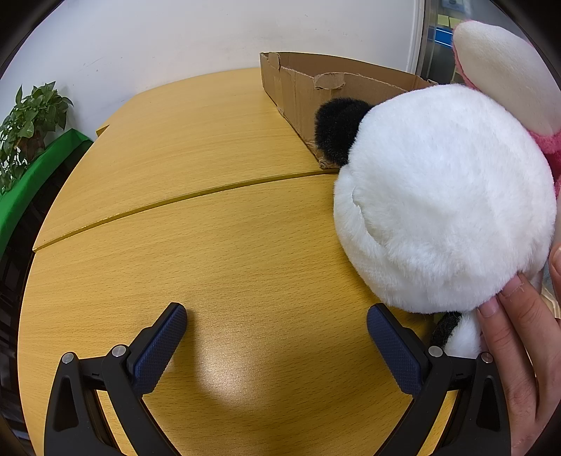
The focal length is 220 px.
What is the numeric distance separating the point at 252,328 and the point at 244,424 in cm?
5.6

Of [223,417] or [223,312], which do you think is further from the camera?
[223,312]

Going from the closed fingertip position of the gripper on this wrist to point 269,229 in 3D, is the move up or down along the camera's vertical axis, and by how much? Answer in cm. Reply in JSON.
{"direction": "up", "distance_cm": 4.3}

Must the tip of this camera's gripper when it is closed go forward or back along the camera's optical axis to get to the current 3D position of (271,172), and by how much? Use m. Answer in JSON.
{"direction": "forward", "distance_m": 0.064}

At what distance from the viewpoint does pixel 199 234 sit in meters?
0.152

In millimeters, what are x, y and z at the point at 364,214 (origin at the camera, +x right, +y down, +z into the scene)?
(39, -12, 91)

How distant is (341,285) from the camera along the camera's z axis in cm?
12.8

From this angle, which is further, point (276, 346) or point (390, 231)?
point (276, 346)

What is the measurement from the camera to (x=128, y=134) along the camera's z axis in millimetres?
289

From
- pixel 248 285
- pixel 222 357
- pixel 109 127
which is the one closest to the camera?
pixel 222 357

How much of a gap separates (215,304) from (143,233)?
0.091m

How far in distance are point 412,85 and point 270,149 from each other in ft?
1.733

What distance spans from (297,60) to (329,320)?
468 millimetres

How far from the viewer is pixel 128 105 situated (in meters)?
0.467

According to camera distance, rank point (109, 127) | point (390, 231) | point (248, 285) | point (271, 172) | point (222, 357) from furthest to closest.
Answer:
point (109, 127)
point (271, 172)
point (248, 285)
point (222, 357)
point (390, 231)

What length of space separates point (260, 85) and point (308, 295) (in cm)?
50.2

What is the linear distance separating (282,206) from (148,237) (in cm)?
11.1

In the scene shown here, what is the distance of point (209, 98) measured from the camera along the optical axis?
14.22 inches

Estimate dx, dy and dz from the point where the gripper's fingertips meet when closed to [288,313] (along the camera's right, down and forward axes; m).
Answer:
(0.007, 0.006, -0.011)

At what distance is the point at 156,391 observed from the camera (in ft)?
0.282

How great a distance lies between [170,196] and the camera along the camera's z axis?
178mm

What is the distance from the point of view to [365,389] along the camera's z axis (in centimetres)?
8.9

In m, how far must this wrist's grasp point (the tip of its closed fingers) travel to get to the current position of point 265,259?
0.026

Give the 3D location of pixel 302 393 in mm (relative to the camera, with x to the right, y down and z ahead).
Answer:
(14, 78, 90)

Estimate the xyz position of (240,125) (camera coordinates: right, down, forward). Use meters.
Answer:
(-0.049, -0.158, 0.262)

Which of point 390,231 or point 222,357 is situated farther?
point 222,357

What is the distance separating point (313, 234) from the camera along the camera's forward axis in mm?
152
